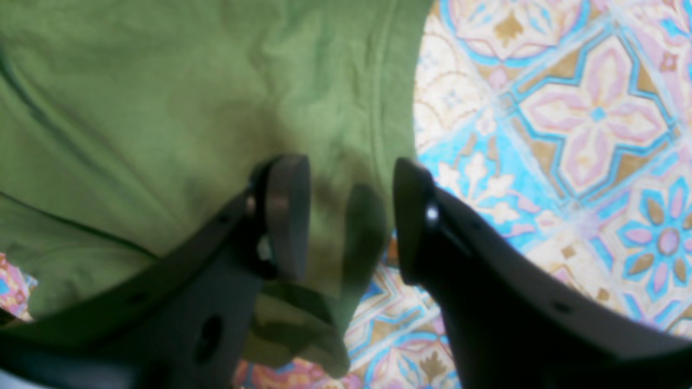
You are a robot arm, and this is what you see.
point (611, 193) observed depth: 18 centimetres
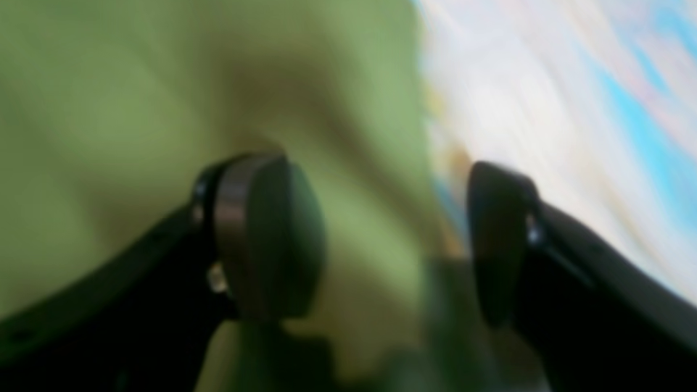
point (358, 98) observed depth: 12 centimetres
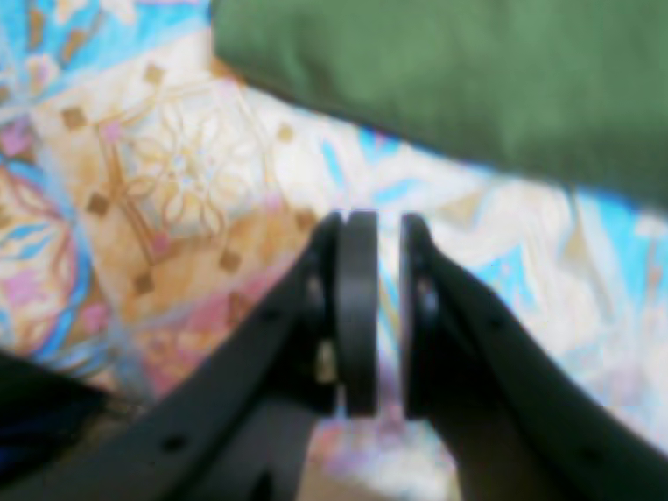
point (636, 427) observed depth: 17 centimetres
